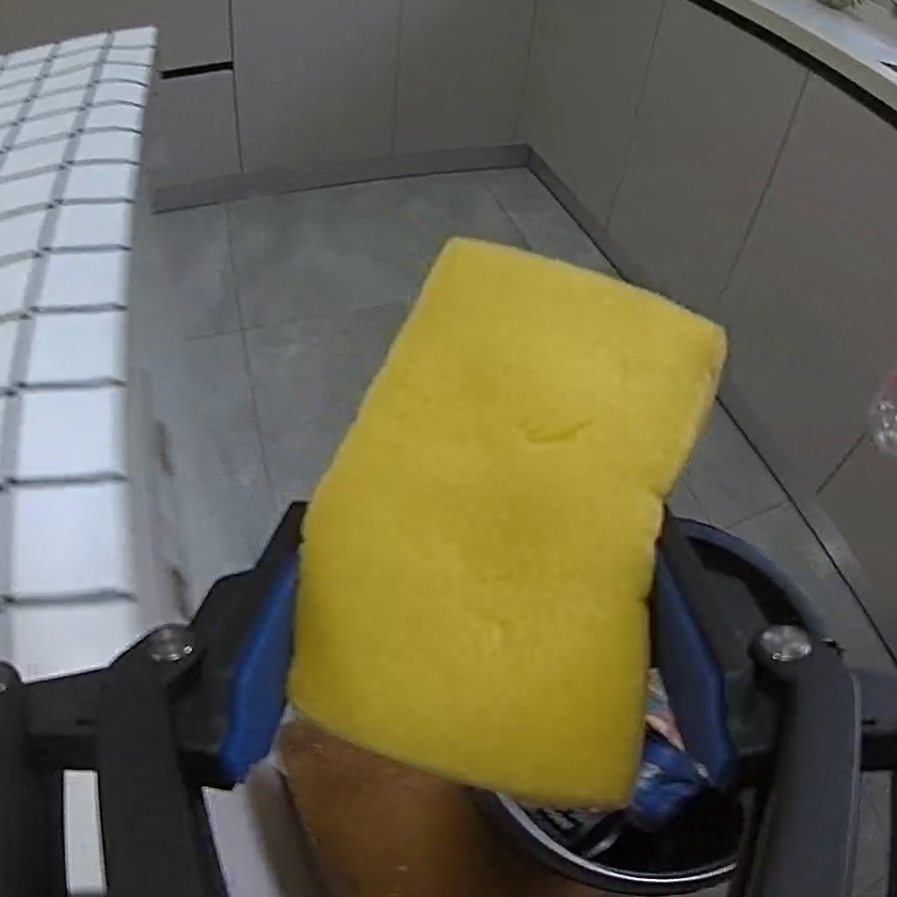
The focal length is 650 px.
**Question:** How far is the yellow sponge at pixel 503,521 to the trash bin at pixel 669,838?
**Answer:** My estimate is 42.2 centimetres.

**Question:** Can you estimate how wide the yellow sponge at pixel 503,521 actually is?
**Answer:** I'd say 6.0 centimetres.

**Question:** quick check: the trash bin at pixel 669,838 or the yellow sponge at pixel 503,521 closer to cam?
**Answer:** It's the yellow sponge.

